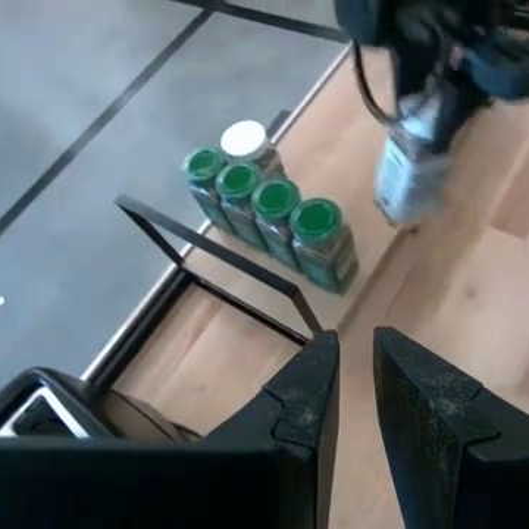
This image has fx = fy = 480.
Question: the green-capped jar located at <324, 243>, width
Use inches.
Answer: About 2.1 inches.

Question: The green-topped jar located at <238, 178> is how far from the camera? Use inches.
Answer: About 17.6 inches.

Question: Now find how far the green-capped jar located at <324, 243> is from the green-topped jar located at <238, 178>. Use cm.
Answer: About 11.0 centimeters.

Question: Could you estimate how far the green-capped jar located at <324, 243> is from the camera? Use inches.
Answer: About 15.8 inches.

